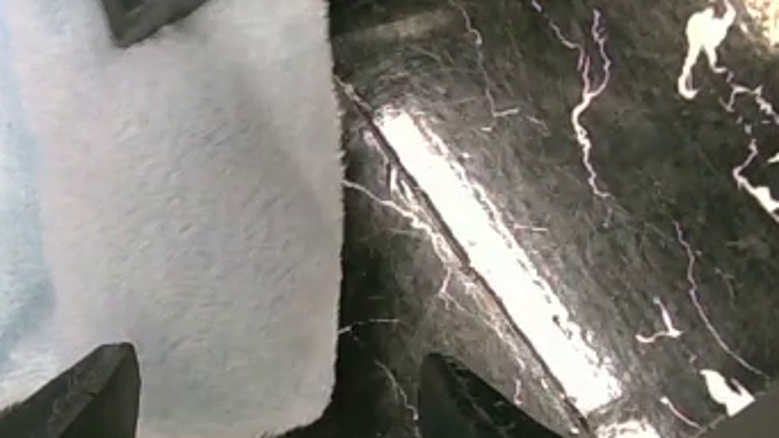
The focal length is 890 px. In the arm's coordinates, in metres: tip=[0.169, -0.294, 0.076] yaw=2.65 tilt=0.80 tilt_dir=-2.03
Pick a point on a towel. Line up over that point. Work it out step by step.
Towel: pixel (53, 195)
Where the gripper would land: (282, 356)
Gap right in the image ~ -0.045 m
Gap up in the image ~ 0.031 m
Image right, in the arm's axes = (cos(yaw), sin(yaw)) = (cos(2.65), sin(2.65)) = (-0.882, 0.472)
Image up, in the arm's axes = (-sin(yaw), cos(yaw)) = (-0.472, -0.882)
Move = gap right * image right + gap up * image up = -0.045 * (-0.882, 0.472) + 0.031 * (-0.472, -0.882) = (0.025, -0.049) m
New position = tip + move = (0.169, -0.294) + (0.025, -0.049) = (0.194, -0.343) m
Distance to move = sqrt(0.025**2 + (-0.049)**2) = 0.055 m
Lined up before moving (within 0.02 m)? 0.055 >= 0.02, so no
